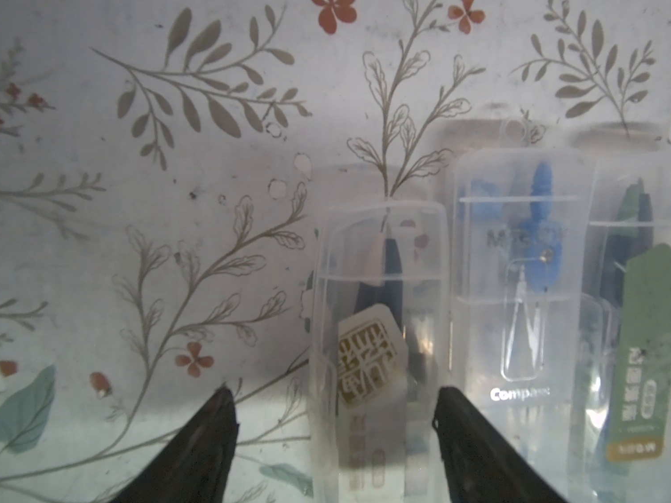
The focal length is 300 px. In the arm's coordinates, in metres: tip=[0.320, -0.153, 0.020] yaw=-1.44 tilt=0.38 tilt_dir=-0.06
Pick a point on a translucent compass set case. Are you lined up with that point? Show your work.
Translucent compass set case: at (605, 233)
Where the gripper would land: (344, 403)
Error right in the image ~ 0.091 m
Error up in the image ~ 0.050 m
Image right, in the arm's axes = (cos(yaw), sin(yaw)) = (cos(-1.44), sin(-1.44)) = (0.130, -0.991)
Image up, in the arm's axes = (-sin(yaw), cos(yaw)) = (0.991, 0.130)
Move = error right * image right + error up * image up = 0.091 * (0.130, -0.991) + 0.050 * (0.991, 0.130) = (0.061, -0.084) m
Goal = tip + move = (0.320, -0.153) + (0.061, -0.084) = (0.381, -0.237) m
Distance to move = sqrt(0.061**2 + (-0.084)**2) = 0.104 m
Lined up (within 0.02 m)? 0.104 >= 0.02, so no
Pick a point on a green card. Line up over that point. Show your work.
Green card: at (653, 277)
Where the gripper would land: (344, 403)
Error right in the image ~ 0.104 m
Error up in the image ~ 0.036 m
Image right, in the arm's axes = (cos(yaw), sin(yaw)) = (cos(-1.44), sin(-1.44)) = (0.130, -0.991)
Image up, in the arm's axes = (-sin(yaw), cos(yaw)) = (0.991, 0.130)
Move = error right * image right + error up * image up = 0.104 * (0.130, -0.991) + 0.036 * (0.991, 0.130) = (0.049, -0.098) m
Goal = tip + move = (0.320, -0.153) + (0.049, -0.098) = (0.369, -0.251) m
Distance to move = sqrt(0.049**2 + (-0.098)**2) = 0.110 m
Lined up already (within 0.02 m)? 0.110 >= 0.02, so no
